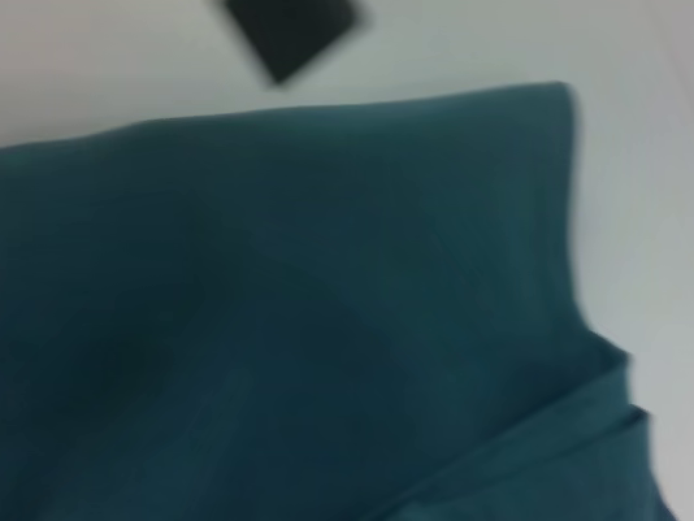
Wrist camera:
The camera depth at pixel column 646, row 224 is 34 cm.
The direct distance between pixel column 642, row 133 and pixel column 595, row 147 works out to 3 cm.
From the lens, pixel column 174, row 112 is about 26 cm away.
Pixel column 595, row 147 sits 35 cm from the camera.
